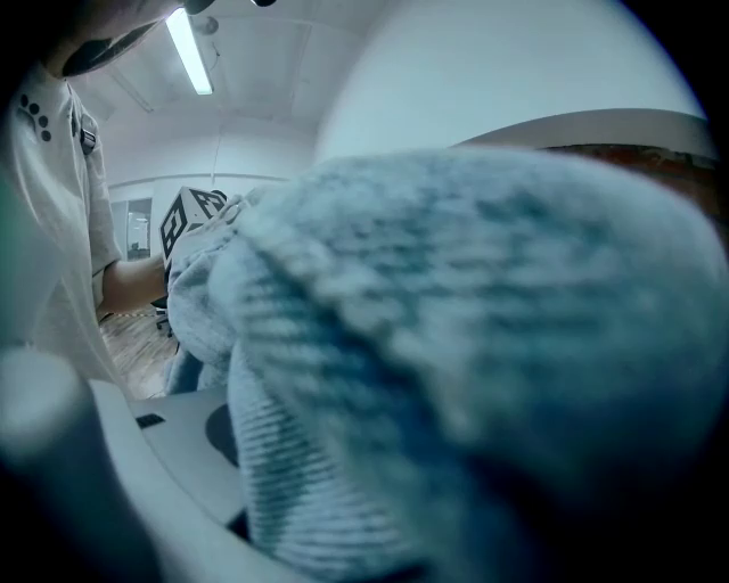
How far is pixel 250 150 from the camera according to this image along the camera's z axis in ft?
5.76

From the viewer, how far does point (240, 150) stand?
5.593 feet

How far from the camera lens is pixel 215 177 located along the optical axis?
167.2 centimetres

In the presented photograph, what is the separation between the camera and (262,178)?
6.391 feet

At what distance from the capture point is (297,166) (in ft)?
6.86
